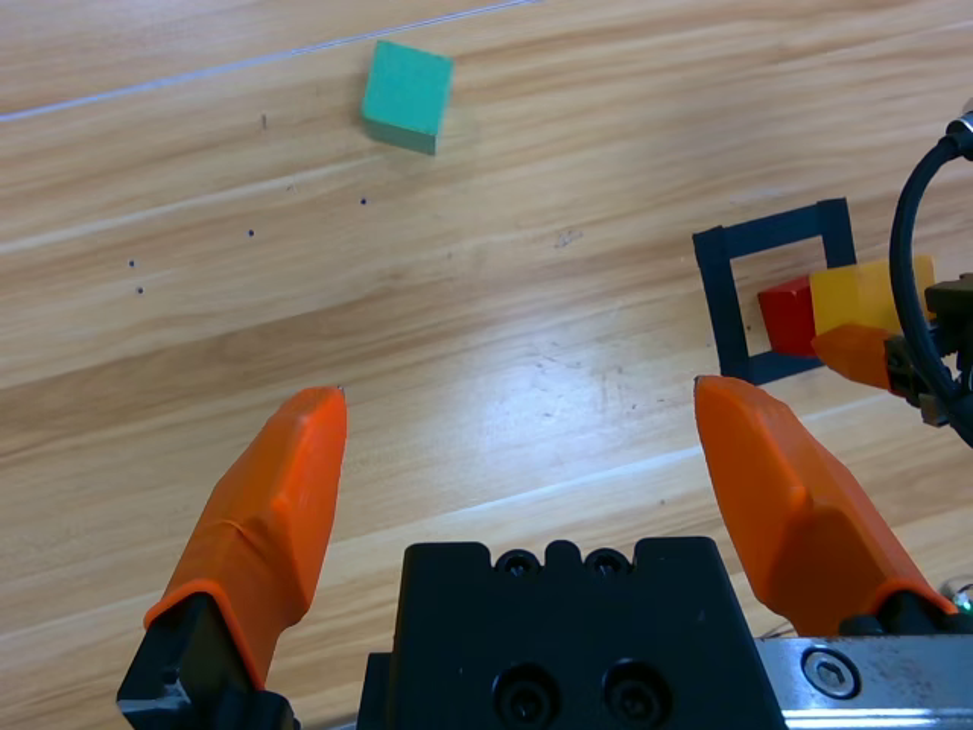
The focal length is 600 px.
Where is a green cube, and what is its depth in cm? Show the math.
Position in the image: (406, 95)
Edges: (394, 143), (418, 51)
Span in the image = sqrt((418 - 394)^2 + (143 - 51)^2) = 95 px
True span ≈ 4.8 cm
Depth = focal length * true span / span in the image = 600 * 4.8 / 95 = 30.3 cm
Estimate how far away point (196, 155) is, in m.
0.337
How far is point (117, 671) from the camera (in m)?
0.360
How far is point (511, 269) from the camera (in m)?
0.359
